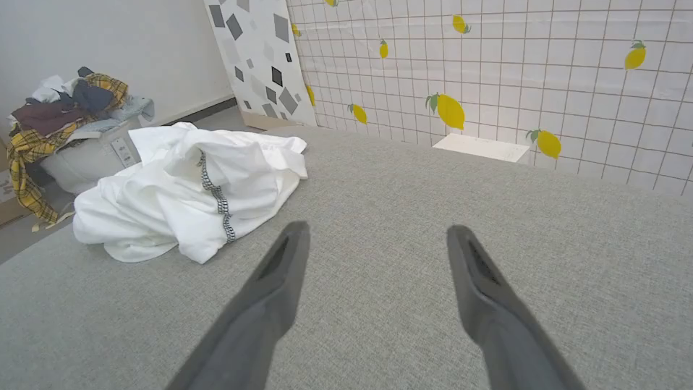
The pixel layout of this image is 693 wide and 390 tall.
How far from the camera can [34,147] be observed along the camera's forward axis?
3.935ft

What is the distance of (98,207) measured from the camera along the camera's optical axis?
0.31 m

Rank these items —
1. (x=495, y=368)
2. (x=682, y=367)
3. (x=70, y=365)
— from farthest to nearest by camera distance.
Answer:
(x=70, y=365), (x=682, y=367), (x=495, y=368)

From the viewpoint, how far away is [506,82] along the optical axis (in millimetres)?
808

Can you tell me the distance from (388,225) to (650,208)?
0.21 metres

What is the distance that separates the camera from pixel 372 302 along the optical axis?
0.23 meters

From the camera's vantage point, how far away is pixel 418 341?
0.20 meters

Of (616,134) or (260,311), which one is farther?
(616,134)

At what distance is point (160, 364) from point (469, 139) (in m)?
0.86

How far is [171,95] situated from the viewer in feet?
6.31

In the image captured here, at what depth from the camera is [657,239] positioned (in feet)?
0.77

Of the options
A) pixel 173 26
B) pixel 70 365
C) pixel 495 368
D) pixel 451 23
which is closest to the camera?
pixel 495 368

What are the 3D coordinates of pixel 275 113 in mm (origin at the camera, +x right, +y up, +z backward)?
(-296, 345, -1543)

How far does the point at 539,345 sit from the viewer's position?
0.07 m

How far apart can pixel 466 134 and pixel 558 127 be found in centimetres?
23.1

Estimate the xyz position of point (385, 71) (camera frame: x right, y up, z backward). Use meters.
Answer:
(0.116, 0.355, -1.031)

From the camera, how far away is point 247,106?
167.5 centimetres

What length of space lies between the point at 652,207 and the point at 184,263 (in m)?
0.39

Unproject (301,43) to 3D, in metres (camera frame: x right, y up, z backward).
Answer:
(-0.149, 0.509, -1.215)

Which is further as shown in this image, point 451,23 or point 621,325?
point 451,23

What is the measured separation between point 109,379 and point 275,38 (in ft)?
4.13

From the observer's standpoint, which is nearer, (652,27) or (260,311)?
(260,311)

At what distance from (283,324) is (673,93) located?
826 mm
